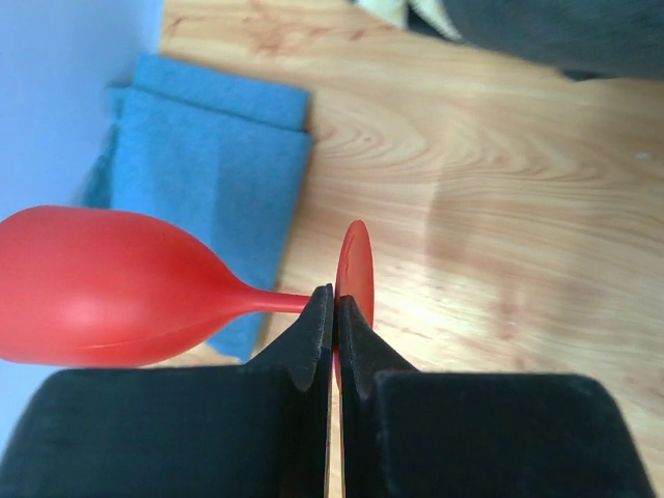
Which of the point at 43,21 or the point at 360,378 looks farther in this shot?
the point at 43,21

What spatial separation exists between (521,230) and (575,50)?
0.372 feet

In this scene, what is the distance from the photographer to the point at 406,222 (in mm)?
275

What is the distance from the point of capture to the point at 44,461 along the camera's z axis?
30 mm

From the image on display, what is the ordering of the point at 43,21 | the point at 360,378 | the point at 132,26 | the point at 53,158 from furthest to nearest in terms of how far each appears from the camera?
1. the point at 132,26
2. the point at 53,158
3. the point at 43,21
4. the point at 360,378

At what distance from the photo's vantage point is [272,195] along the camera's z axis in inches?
11.48

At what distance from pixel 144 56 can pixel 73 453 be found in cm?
37.5

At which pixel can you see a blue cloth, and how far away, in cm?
(209, 167), 31.7 cm

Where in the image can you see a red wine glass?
(105, 285)

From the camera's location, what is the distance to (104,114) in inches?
14.82

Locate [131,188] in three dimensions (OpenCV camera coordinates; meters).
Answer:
(-0.181, -0.056, 0.351)

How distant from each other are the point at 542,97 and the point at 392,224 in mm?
117

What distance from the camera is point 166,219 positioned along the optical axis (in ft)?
1.112

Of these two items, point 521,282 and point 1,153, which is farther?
point 1,153

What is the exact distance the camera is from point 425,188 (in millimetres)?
267

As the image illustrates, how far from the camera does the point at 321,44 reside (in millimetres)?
281

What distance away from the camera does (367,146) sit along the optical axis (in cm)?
27.8

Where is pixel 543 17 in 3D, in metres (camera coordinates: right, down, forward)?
(0.076, -0.088, 0.149)

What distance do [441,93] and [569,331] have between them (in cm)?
16.7
